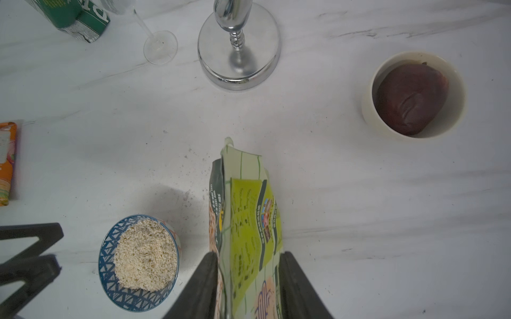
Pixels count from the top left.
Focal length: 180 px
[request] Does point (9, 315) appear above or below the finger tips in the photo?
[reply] below
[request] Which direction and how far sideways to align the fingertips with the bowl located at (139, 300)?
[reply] 154 millimetres to the left
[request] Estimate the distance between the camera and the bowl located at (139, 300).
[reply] 250 millimetres
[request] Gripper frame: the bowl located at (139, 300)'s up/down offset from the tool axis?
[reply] 189 millimetres down
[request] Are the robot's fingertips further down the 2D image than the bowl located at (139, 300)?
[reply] no
